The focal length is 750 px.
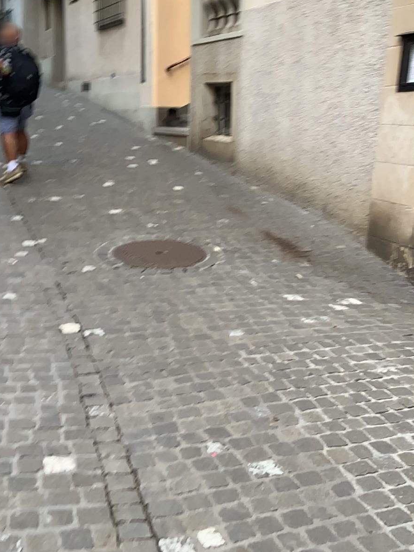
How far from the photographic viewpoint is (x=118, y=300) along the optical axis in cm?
459

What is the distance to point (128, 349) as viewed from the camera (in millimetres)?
3864

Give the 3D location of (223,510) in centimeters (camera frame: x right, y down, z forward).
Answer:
(5, 76, 252)

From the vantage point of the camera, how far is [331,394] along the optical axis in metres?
3.40

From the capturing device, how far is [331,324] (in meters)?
4.34

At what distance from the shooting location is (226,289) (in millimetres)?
4875

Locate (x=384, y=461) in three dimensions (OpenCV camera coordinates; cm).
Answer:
(65, 68, 281)

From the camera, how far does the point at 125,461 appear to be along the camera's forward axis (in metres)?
2.81

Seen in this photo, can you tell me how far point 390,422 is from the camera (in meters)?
3.12

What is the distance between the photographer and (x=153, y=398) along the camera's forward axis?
3.33 m

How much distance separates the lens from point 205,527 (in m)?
2.43

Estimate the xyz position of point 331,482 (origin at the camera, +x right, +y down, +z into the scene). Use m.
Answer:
(0.44, 0.72, 2.67)
